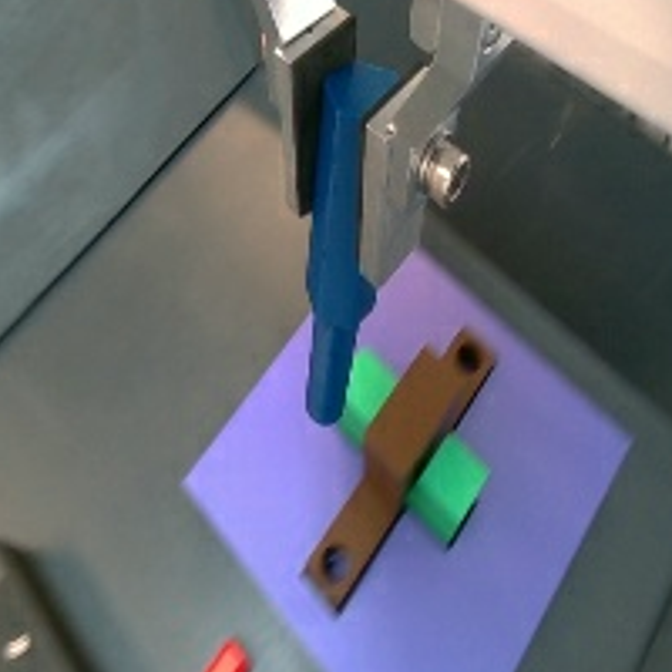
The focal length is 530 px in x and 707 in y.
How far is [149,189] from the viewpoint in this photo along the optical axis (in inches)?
21.17

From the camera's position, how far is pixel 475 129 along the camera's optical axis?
44.0cm

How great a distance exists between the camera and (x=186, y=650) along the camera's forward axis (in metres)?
0.393

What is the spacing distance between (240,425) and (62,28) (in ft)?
1.133

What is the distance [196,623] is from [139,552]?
0.212 ft

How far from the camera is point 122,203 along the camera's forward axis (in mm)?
527

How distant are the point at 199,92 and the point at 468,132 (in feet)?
0.951

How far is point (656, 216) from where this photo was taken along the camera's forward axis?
0.374 meters

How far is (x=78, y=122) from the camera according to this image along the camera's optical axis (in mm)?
502

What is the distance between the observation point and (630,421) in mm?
437

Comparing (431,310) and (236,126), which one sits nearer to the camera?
(431,310)

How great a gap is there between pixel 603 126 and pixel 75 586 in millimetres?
477

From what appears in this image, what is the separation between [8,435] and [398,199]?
0.462 meters

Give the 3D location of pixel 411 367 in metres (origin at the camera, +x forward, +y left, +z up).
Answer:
(0.318, -0.045, -0.014)

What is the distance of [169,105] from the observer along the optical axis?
0.542 metres

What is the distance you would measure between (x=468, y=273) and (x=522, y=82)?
138mm

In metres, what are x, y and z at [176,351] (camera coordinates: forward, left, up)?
(0.476, 0.146, -0.010)

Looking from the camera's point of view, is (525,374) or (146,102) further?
(146,102)

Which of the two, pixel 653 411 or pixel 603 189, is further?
pixel 653 411

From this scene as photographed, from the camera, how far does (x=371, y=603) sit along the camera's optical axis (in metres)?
0.349

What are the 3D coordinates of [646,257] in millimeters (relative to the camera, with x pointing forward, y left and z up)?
(391, -230, 44)

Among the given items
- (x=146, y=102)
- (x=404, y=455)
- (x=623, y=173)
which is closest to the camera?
(x=404, y=455)

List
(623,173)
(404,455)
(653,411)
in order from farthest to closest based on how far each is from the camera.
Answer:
(653,411)
(623,173)
(404,455)
